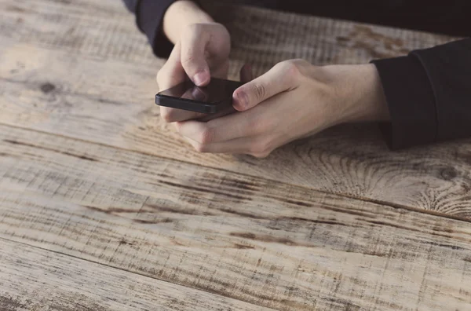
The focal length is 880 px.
How far is the black smartphone at (200, 96) from where the picture was taken?
The image puts the black smartphone at (200, 96) at a depth of 85.8 centimeters.

How far into the scene is the black sleeve cuff at (407, 102), counting from the camera?
The camera is separated from the black sleeve cuff at (407, 102) by 93.5 centimeters.

